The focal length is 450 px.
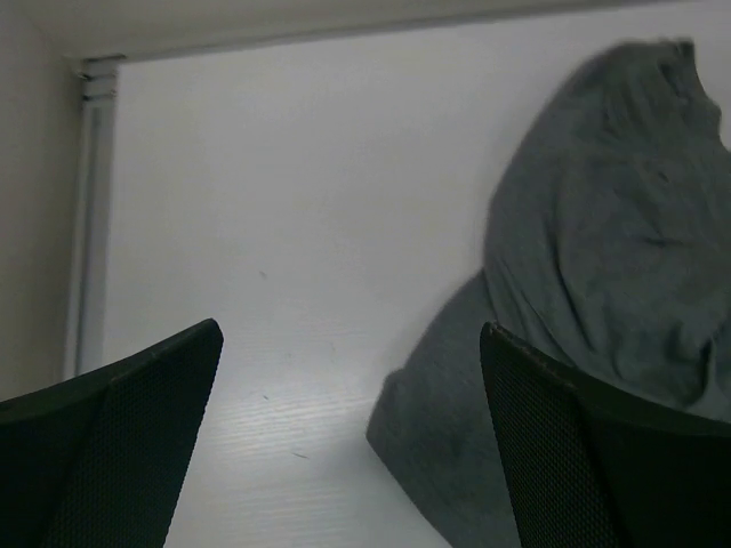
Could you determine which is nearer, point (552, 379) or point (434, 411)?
point (552, 379)

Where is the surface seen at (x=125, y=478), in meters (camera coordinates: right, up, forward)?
(-0.049, -0.041, 0.091)

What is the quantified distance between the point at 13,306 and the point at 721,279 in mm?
655

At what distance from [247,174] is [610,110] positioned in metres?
0.386

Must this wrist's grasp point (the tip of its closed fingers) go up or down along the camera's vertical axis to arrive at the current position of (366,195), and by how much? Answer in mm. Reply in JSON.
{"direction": "up", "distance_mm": 103}

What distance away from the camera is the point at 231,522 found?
0.370 meters

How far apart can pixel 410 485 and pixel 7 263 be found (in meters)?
0.409

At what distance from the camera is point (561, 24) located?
0.548m

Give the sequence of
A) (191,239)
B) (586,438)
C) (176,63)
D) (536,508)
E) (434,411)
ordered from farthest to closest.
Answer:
(176,63), (191,239), (434,411), (536,508), (586,438)

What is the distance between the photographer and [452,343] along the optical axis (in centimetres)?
41.3

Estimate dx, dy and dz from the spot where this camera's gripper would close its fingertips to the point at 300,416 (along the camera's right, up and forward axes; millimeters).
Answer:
(-51, -105, 247)

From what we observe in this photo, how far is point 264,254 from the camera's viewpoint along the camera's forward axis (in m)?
0.448

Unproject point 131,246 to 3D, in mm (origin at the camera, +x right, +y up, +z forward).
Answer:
(-238, 33, 455)

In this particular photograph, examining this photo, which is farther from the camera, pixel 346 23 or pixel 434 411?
pixel 346 23

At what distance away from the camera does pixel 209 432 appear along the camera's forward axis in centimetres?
39.3

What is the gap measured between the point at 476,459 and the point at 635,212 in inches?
11.28

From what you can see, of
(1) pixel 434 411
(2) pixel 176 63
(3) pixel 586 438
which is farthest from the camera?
(2) pixel 176 63

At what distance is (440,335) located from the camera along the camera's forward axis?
0.416 m

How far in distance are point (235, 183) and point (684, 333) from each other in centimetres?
45.6

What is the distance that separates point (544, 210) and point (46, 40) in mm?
570

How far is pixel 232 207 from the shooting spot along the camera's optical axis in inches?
18.36

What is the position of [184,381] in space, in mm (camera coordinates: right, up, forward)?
(-49, -28, 120)

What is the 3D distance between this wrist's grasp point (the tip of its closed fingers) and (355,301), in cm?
28.1

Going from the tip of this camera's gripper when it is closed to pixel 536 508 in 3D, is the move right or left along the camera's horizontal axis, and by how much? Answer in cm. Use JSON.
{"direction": "right", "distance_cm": 4.4}

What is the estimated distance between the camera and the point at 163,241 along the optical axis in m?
0.456

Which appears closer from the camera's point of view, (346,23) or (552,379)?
(552,379)

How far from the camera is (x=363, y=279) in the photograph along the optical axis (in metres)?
0.438
